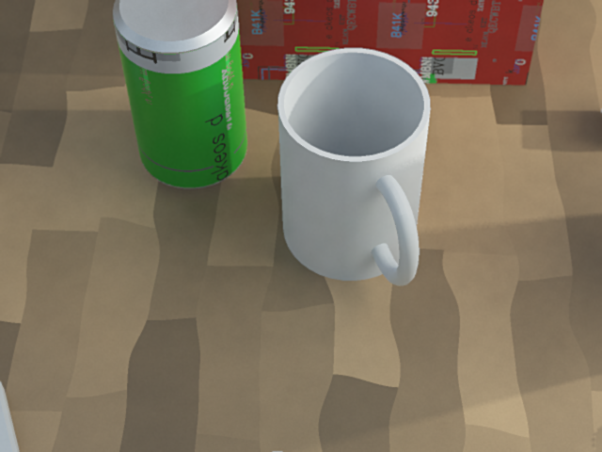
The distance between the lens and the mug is 589 mm.
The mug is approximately 75 mm in width.
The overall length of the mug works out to 130 mm.
